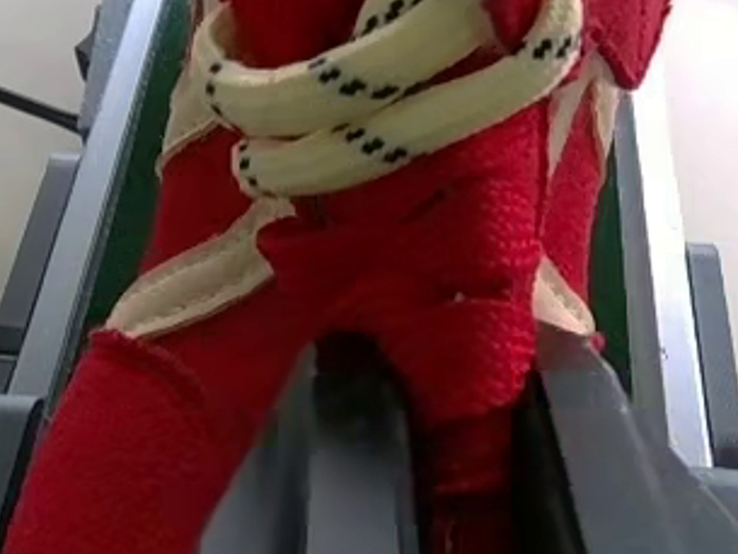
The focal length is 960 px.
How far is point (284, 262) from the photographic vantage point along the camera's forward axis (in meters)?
0.096

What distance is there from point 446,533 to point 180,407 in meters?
0.038

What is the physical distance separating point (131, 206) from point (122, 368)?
43mm

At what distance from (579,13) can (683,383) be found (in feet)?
0.204

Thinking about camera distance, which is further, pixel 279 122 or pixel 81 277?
pixel 81 277

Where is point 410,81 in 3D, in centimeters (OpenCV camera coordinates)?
(0.3, -1.6, 7.8)

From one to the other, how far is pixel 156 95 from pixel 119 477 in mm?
76

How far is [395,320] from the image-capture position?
8.1 centimetres

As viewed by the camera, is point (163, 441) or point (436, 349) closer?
point (436, 349)

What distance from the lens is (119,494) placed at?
97 mm

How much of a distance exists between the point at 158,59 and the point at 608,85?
8.4 centimetres

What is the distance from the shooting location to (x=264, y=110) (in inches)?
3.41

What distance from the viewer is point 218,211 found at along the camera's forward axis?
0.113 meters

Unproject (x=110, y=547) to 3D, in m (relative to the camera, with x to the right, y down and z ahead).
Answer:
(-0.026, 0.027, 0.095)

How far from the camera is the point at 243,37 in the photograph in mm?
104

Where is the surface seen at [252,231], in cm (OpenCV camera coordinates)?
(-1.3, -0.5, 10.6)

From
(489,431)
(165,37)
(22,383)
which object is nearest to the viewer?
(489,431)

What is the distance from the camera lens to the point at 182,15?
166 millimetres

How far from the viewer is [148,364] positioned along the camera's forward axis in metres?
0.105

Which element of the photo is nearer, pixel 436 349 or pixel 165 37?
pixel 436 349

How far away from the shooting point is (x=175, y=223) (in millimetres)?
120

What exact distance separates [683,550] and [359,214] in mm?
40

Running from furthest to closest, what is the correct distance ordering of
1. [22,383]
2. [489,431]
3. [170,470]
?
1. [22,383]
2. [170,470]
3. [489,431]
